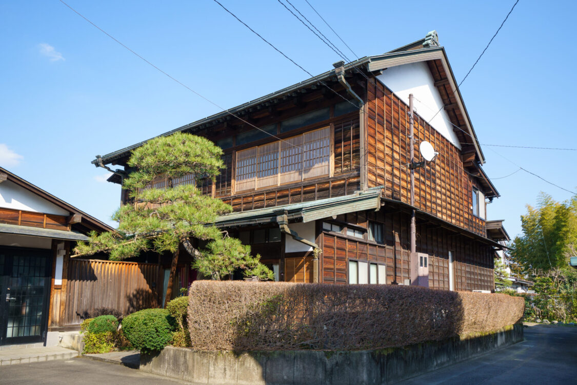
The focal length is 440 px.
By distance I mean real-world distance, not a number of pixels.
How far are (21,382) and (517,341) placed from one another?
1568 centimetres

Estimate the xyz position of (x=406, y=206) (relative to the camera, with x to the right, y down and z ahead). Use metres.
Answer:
(3.49, 0.40, 13.10)

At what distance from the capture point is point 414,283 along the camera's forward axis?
44.2 ft

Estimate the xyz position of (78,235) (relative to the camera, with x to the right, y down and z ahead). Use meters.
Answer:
(-5.79, 1.18, 12.27)

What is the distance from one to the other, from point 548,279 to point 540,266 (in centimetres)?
641

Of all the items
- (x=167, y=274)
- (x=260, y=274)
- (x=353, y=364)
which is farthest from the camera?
(x=167, y=274)

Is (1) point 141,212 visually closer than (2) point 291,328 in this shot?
No

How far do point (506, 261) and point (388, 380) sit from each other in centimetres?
6450

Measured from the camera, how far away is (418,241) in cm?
1588

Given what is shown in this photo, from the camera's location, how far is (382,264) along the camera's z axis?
533 inches

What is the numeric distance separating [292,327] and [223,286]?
1.50 meters

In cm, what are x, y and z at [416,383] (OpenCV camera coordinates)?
(243, 363, 845)

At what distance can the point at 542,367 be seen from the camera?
10602 millimetres

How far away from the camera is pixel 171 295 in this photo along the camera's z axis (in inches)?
509

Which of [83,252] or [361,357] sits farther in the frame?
[83,252]

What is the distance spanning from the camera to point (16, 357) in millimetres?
10195

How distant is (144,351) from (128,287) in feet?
17.5

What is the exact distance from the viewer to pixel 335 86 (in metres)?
12.9

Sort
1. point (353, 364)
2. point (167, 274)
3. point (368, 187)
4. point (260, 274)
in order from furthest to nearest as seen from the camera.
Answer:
point (167, 274)
point (368, 187)
point (260, 274)
point (353, 364)

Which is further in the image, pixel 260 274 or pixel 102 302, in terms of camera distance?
pixel 102 302

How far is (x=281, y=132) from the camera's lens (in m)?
14.5

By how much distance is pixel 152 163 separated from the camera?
451 inches

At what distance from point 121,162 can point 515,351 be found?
676 inches
